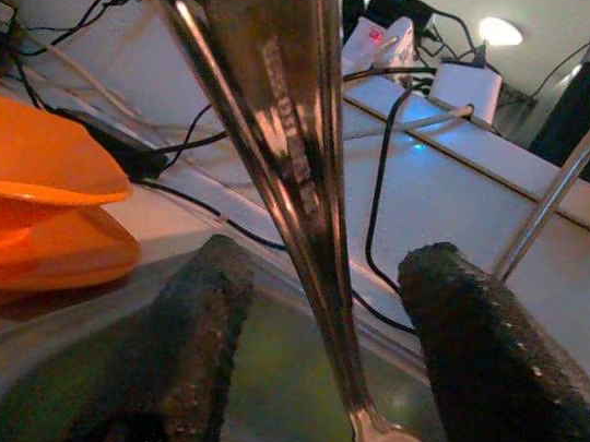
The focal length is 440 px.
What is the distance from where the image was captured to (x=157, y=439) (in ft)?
0.191

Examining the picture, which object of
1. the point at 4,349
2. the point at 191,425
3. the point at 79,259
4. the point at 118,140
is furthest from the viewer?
the point at 118,140

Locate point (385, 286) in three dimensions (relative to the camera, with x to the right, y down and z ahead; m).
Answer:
(0.102, 0.074, 0.493)

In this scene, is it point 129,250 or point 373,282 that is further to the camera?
point 373,282

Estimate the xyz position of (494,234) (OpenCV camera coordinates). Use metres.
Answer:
(0.214, 0.014, 0.465)

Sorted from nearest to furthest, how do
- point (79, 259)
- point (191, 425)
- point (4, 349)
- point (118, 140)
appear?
1. point (191, 425)
2. point (4, 349)
3. point (79, 259)
4. point (118, 140)

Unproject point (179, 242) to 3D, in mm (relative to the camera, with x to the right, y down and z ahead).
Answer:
(-110, 21, 414)

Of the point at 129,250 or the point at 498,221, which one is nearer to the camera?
the point at 129,250

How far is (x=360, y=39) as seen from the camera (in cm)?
53.4

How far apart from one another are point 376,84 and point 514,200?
19.2 centimetres

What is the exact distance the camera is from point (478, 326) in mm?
73

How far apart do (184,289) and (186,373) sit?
2.0 cm

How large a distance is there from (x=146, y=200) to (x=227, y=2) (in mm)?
436

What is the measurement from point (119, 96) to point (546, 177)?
1.679 feet

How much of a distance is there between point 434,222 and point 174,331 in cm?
44.5

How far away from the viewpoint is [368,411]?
0.431 feet

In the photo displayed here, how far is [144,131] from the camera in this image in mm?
554

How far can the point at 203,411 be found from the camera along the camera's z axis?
6.3 centimetres

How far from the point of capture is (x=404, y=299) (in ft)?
0.334

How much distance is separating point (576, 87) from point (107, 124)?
0.590 meters

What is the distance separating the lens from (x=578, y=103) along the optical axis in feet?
1.724

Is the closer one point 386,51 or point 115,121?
point 386,51

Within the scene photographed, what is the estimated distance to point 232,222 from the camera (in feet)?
1.738
